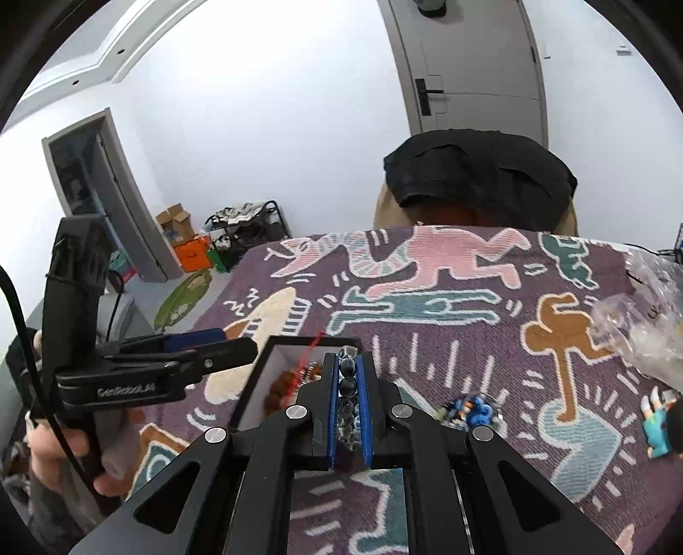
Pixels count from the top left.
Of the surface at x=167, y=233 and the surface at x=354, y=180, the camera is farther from the surface at x=167, y=233.
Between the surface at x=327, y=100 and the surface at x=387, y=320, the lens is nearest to the surface at x=387, y=320.
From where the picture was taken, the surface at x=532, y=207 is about 43.4 cm away.
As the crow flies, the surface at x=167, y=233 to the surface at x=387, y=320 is 263.0 cm.
